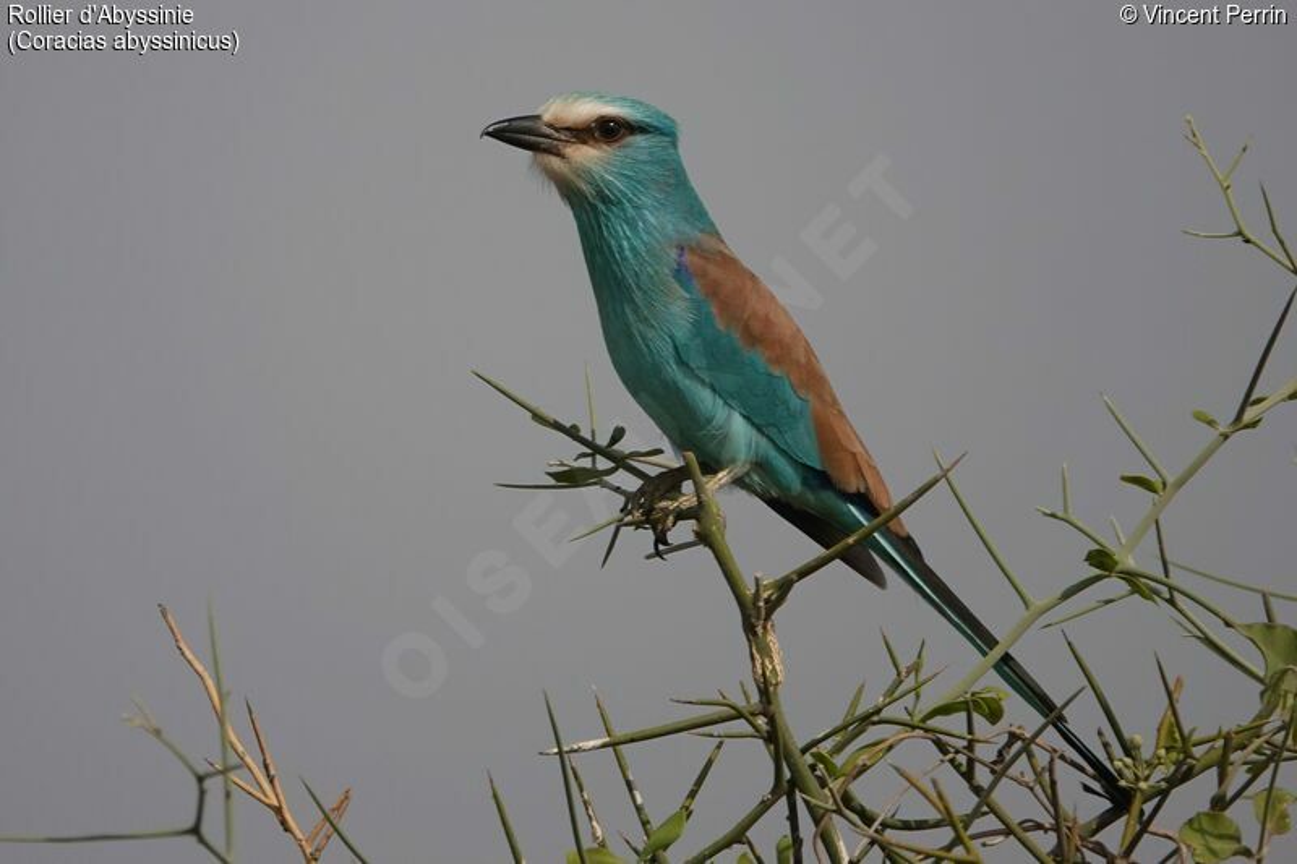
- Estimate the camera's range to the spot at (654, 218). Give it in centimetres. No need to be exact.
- 86 centimetres
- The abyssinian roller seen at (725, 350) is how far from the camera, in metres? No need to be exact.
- 0.84 metres
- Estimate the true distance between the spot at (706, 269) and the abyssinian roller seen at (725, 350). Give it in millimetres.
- 34 millimetres
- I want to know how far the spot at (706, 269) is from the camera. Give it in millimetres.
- 851 millimetres
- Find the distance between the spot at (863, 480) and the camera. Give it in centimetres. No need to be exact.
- 84 centimetres
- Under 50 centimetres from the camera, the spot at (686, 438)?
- no
